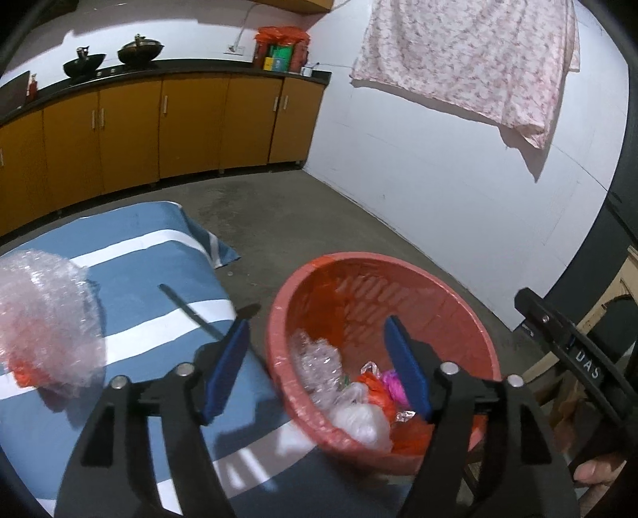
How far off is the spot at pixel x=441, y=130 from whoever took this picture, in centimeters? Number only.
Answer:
104.4
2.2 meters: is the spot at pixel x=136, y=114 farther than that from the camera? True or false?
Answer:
False.
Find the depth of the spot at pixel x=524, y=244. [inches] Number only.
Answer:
34.4
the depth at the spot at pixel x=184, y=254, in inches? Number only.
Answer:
9.9
